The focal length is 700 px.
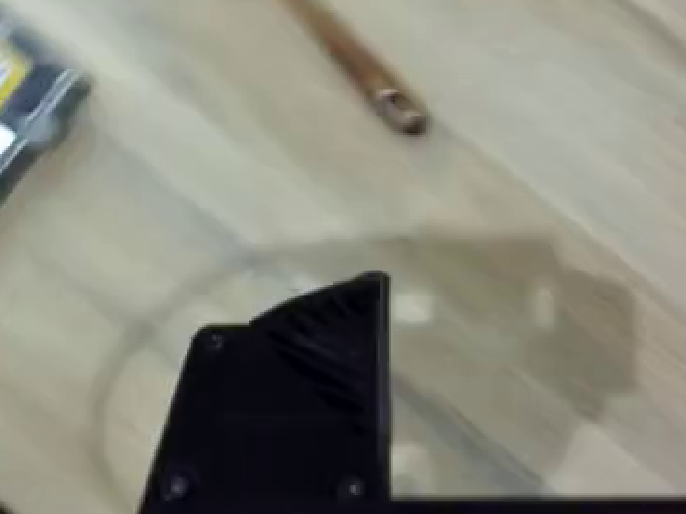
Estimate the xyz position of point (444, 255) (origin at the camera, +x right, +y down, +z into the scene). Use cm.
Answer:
(6.4, -0.1, 43.9)

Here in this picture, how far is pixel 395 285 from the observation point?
44.0cm

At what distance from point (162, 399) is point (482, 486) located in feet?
0.671

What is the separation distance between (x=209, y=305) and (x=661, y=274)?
0.285 meters

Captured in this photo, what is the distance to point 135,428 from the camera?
445 mm

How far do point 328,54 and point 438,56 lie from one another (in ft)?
0.235

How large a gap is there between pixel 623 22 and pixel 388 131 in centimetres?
17.0

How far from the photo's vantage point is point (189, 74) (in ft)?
1.519

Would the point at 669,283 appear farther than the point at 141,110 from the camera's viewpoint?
No

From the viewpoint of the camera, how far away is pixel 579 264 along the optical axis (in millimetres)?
432

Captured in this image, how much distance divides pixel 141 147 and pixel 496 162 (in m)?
0.228

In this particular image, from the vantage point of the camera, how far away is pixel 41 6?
0.472 metres

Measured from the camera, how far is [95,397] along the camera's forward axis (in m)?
0.448

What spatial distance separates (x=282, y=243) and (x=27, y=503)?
0.222 meters

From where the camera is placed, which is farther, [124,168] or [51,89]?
[124,168]

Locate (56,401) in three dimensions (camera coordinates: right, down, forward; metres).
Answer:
(-0.177, 0.090, 0.449)

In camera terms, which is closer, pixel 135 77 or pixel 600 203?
pixel 600 203

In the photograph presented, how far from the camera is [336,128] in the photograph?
0.453m

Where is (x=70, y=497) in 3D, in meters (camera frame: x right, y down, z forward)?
(-0.166, 0.148, 0.443)

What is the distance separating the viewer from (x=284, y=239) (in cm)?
44.8

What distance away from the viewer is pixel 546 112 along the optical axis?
17.47 inches
